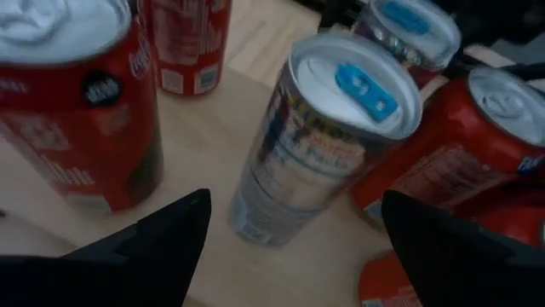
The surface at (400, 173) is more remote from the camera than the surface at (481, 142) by four centimetres.
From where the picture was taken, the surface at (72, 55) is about nine centimetres away.
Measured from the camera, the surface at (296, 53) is nine centimetres away.
